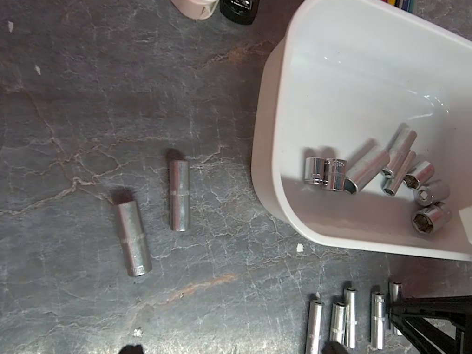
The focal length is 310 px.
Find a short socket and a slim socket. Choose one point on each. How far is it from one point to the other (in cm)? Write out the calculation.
Short socket: pixel (434, 192), depth ≈ 31.2 cm
Slim socket: pixel (180, 182), depth ≈ 22.7 cm
Offset across the image ≈ 24.0 cm
Depth offset = 31.2 - 22.7 = 8.5 cm
Straight-line distance = √(offset across the image² + depth offset²) = √(24.0² + 8.5²) = 25.5 cm
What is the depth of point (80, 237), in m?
0.215
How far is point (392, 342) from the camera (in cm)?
30.7
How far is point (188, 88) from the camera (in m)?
0.242
